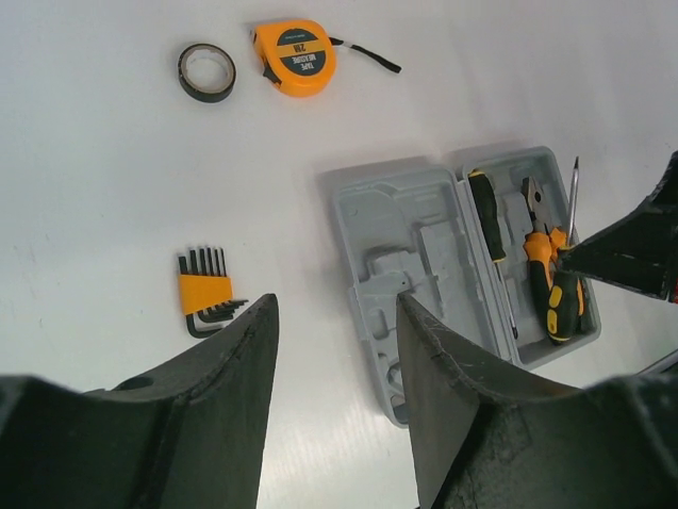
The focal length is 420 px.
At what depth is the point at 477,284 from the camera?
36.8cm

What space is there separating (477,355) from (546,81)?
467 mm

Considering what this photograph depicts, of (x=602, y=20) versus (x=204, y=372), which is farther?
(x=602, y=20)

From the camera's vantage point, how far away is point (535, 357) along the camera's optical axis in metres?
0.380

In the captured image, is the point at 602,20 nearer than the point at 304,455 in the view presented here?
No

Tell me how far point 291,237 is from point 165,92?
144 mm

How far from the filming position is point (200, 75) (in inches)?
12.50

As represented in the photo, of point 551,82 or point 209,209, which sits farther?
point 551,82

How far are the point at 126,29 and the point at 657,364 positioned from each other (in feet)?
2.032

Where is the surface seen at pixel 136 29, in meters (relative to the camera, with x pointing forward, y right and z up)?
(0.308, -0.151, 0.169)

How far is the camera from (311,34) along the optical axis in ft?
1.106

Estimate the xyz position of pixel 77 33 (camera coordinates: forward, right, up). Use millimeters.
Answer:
(294, -187, 157)

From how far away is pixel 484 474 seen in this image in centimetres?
6.3

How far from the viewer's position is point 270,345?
0.430ft

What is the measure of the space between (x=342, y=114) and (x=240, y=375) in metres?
0.309

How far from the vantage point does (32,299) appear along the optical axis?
0.873 feet

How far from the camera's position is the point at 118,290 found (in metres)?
0.284

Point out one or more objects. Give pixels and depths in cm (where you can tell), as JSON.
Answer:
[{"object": "black ring", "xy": [207, 72]}, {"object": "orange tape measure", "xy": [296, 56], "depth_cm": 33.0}]
